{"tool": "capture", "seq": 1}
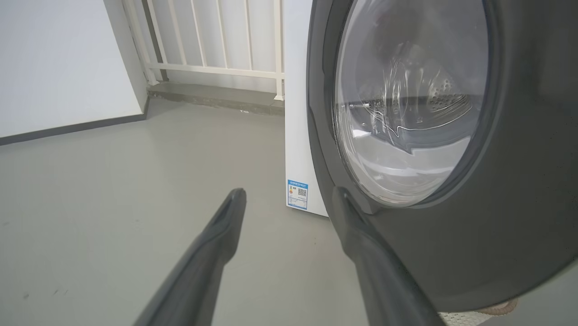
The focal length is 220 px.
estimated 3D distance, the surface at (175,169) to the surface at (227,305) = 536 millimeters
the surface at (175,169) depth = 811 millimeters
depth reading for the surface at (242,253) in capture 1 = 571 millimeters
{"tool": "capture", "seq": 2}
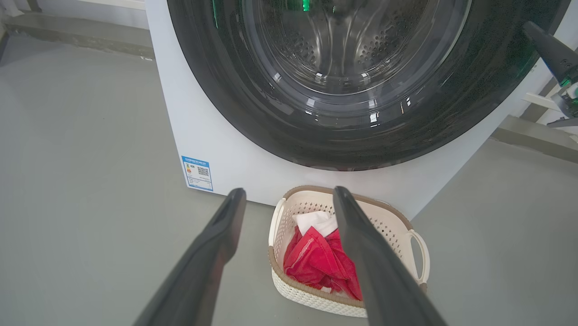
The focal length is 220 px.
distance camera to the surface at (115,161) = 572 millimeters
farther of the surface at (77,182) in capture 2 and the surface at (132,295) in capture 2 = The surface at (77,182) in capture 2
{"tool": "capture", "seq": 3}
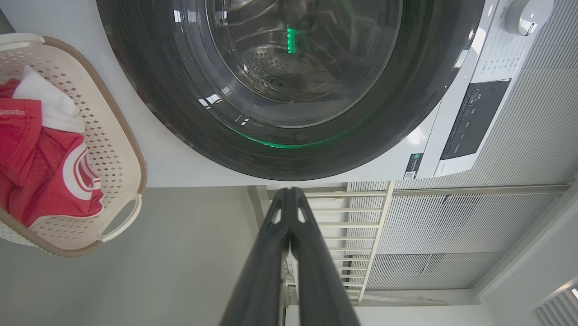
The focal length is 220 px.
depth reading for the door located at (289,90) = 423 millimeters
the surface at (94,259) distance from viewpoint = 485 millimeters
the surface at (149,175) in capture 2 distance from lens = 568 millimeters
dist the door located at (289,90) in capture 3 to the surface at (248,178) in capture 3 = 197 millimeters
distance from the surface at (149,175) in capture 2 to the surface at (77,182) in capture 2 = 156 millimeters
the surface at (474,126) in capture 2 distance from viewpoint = 326 millimeters
